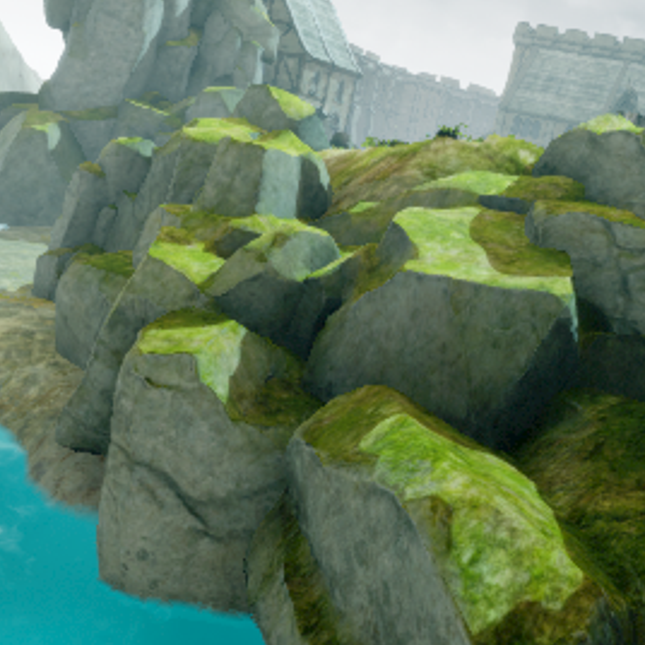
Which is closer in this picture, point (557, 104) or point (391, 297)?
point (391, 297)

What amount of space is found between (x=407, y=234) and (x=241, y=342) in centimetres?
396

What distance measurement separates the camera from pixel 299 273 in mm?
15974

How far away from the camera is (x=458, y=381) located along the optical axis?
13033 mm

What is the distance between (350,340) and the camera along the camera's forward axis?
14.9 m

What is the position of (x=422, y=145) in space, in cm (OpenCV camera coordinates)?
(283, -497, 2086)

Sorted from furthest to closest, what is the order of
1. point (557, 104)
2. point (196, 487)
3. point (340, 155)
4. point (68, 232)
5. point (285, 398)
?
point (557, 104)
point (68, 232)
point (340, 155)
point (285, 398)
point (196, 487)

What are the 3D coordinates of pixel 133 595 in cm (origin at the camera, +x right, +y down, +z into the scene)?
(-297, 445, 1451)

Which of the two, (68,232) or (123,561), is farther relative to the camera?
(68,232)

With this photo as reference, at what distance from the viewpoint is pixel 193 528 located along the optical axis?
14.1m

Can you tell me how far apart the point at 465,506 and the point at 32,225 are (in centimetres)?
3819

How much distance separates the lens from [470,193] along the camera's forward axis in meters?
18.0

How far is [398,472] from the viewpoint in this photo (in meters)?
10.4

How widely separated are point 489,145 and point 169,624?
44.5 feet

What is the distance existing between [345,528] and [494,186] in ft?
32.4

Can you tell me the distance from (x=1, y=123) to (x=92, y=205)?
2276cm

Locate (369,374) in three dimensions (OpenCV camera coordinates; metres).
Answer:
(0.95, 0.87, 14.32)

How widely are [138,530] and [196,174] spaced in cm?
1130

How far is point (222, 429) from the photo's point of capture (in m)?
13.9

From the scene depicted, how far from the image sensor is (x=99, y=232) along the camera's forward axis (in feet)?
93.2

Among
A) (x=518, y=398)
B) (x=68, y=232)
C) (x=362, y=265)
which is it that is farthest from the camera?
(x=68, y=232)

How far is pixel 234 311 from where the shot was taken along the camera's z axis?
16.0 m

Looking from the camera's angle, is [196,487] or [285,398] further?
[285,398]
